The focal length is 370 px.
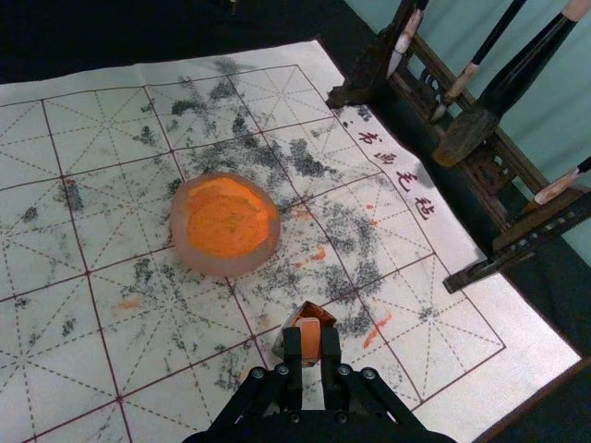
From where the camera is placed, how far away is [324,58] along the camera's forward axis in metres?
0.49

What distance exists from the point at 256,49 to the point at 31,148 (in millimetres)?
287

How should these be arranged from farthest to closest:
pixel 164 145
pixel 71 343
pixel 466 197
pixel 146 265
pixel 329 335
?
pixel 466 197 → pixel 164 145 → pixel 146 265 → pixel 71 343 → pixel 329 335

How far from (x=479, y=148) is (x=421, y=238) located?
99mm

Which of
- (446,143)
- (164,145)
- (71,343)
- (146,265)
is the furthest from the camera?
(164,145)

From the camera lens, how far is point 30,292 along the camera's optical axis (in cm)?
26.9

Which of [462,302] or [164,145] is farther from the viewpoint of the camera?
[164,145]

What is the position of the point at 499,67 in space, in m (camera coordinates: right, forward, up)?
(0.234, 0.409, 0.175)

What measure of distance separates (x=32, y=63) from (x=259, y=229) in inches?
12.29

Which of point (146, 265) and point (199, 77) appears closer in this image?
point (146, 265)

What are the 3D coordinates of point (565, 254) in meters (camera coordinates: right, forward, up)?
(0.292, 0.386, -0.035)

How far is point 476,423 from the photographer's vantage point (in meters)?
0.28

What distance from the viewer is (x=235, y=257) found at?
0.30 metres

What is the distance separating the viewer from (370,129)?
0.43 m

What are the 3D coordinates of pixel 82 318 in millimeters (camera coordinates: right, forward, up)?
(-154, 263, -71)

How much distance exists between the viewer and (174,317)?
277 mm

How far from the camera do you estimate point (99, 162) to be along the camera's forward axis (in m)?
0.34

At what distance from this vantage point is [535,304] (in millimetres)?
344

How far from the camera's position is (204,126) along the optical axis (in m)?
0.39

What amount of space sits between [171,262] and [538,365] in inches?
12.80

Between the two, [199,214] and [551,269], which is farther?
[551,269]

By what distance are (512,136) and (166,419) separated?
0.45m

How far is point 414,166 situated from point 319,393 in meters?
0.26
